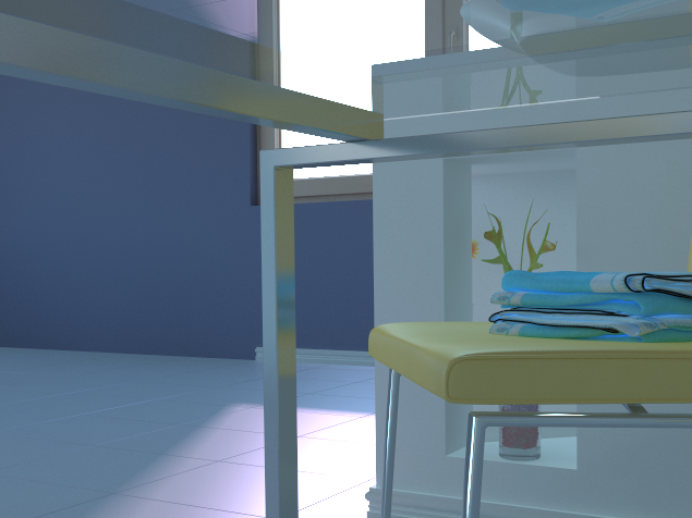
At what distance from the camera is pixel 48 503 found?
70.6 inches

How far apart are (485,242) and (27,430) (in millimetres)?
1412

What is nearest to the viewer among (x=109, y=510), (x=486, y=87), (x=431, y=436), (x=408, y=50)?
(x=408, y=50)

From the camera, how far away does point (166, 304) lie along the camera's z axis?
4683mm

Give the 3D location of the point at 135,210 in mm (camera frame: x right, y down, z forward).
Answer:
(-1049, -243, 4771)

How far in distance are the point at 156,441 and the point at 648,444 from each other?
136cm

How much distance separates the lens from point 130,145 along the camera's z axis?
188 inches

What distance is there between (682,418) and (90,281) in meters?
4.40

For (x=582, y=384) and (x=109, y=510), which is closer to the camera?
(x=582, y=384)

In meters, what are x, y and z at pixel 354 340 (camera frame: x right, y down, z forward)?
(0.04, 0.35, 4.18)

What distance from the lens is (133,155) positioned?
4775mm

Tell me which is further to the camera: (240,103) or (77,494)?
(77,494)

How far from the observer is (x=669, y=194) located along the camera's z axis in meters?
1.45

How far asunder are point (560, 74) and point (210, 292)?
3.98m

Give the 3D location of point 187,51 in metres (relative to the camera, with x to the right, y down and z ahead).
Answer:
(-0.09, -0.12, 0.55)

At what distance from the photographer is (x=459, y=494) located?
1.60 m

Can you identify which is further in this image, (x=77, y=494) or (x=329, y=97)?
(x=77, y=494)

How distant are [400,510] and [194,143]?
3221 mm

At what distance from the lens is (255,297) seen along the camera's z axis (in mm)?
4430

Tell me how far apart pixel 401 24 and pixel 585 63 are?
0.56 feet

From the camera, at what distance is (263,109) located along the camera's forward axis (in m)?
0.65

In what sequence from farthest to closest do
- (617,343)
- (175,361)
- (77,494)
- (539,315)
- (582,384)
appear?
(175,361) → (77,494) → (539,315) → (617,343) → (582,384)

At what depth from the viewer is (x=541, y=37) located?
549mm
